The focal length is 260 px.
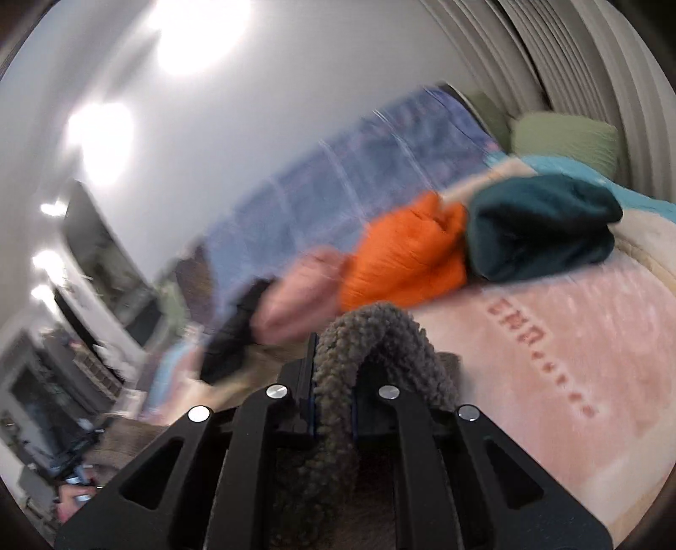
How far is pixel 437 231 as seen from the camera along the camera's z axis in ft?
1.242

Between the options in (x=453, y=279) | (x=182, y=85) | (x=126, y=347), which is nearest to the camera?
(x=453, y=279)

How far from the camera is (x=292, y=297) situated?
1.884 ft

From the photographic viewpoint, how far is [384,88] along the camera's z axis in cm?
108.0

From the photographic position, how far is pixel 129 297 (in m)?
2.976

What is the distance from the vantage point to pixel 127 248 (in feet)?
5.354

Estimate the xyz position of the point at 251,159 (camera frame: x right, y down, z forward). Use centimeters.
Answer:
(-47.1, -65.5, 129.9)

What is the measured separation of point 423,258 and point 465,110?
1.047 meters

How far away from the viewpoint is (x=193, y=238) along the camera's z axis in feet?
5.008

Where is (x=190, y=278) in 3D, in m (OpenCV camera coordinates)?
(-0.924, 0.010, 1.485)

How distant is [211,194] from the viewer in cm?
140.1

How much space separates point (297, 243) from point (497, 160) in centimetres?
100.6

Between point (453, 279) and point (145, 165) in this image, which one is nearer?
point (453, 279)

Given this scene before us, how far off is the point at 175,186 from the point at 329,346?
70.14 inches

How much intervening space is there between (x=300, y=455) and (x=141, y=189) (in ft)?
6.770

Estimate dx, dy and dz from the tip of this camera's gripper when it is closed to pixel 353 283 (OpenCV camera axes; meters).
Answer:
(0.031, -0.025, 0.355)

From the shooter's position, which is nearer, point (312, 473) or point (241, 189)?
point (312, 473)

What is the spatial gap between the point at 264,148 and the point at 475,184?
3.602ft

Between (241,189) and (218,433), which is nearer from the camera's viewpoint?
(218,433)

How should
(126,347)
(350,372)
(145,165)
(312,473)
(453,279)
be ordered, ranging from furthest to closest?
(126,347) > (145,165) > (453,279) > (350,372) > (312,473)

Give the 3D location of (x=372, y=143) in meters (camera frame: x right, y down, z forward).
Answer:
(0.172, -0.625, 1.107)

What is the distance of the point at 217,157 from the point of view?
4.287 ft

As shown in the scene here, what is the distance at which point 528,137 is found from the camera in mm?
718

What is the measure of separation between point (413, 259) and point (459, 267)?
75 mm

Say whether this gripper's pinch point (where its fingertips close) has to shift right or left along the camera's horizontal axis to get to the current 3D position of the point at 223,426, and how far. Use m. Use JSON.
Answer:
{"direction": "left", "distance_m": 0.035}

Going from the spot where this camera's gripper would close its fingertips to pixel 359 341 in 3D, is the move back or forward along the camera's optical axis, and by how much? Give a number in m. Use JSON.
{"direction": "back", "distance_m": 0.035}

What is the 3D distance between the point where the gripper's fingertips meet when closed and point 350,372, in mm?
45
